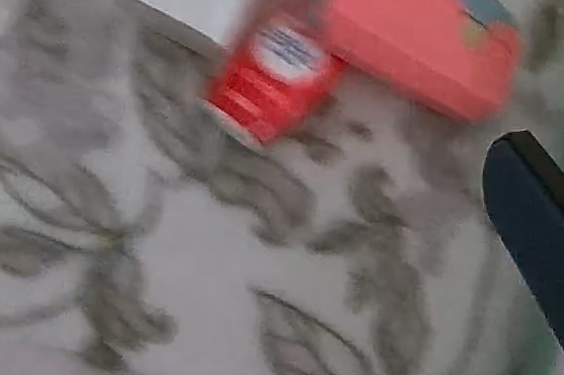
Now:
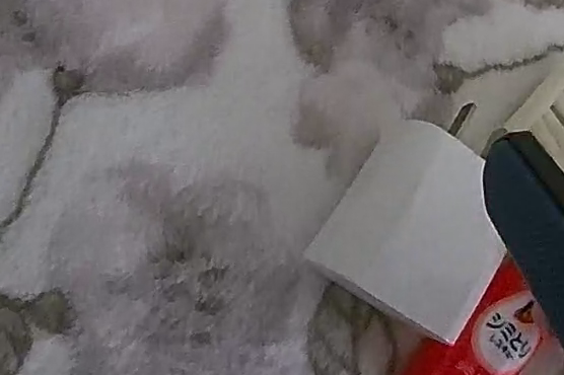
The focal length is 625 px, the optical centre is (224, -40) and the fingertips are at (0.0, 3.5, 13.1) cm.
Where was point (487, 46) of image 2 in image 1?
out of view
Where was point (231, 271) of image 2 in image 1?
[69, 23]
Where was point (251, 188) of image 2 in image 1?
out of view
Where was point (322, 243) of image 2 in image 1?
out of view
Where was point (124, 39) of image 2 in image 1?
out of view
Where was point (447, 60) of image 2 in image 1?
out of view
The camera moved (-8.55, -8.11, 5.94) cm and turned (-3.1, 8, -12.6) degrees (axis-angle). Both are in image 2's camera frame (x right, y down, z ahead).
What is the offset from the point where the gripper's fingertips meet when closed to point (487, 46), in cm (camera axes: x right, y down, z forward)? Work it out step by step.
Match in image 1: out of view, so can't triangulate
Estimated depth ≈ 17.3 cm
Right of the camera ≈ 7.8 cm
Down from the camera ≈ 2.5 cm
Offset = (right, down, depth) - fingertips = (7.8, 2.5, 17.3) - (0.0, 3.5, 13.1) = (7.8, -1.0, 4.2) cm
Would closing now pinch that exact spot? no
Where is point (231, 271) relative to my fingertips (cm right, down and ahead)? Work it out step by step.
Match in image 1: (69, 23)
Lens distortion: too large to triangulate
Estimated depth ≈ 14.1 cm
Right of the camera ≈ 0.2 cm
Down from the camera ≈ 7.7 cm
Offset = (right, down, depth) - fingertips = (0.2, 7.7, 14.1) - (0.0, 3.5, 13.1) = (0.2, 4.2, 1.0) cm
Would closing now pinch that exact spot? no
